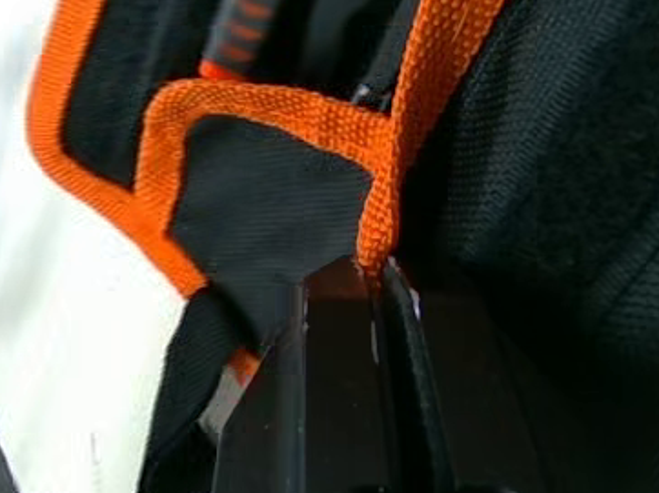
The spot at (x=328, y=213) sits 111 millimeters from the camera.
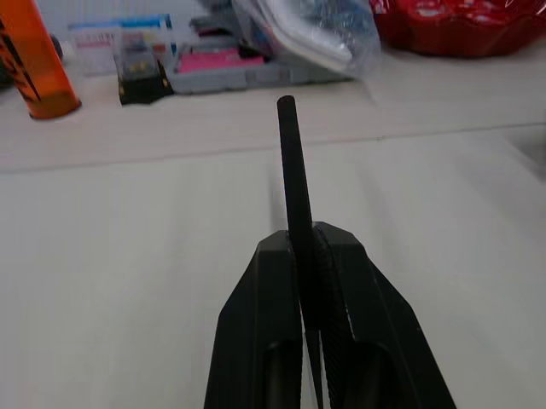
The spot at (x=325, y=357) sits 75 millimeters from the camera.
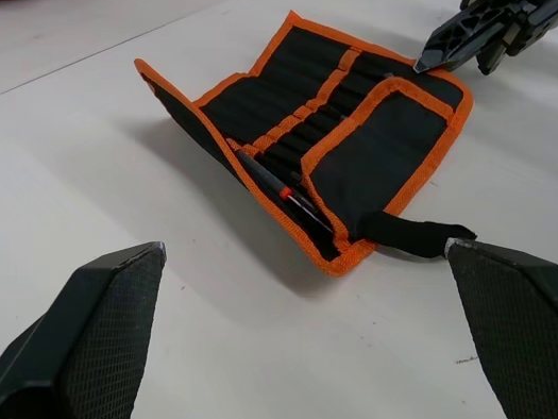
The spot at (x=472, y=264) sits 93 millimeters from the camera.
